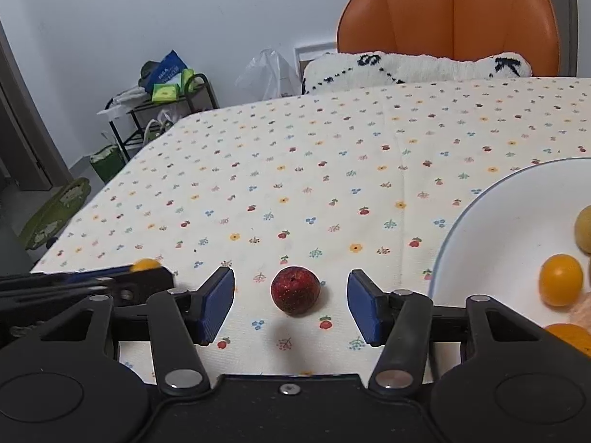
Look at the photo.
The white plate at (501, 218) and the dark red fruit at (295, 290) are 4.5 in apart.
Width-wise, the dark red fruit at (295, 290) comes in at 1.0 in.
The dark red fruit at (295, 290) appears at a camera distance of 7.1 in.
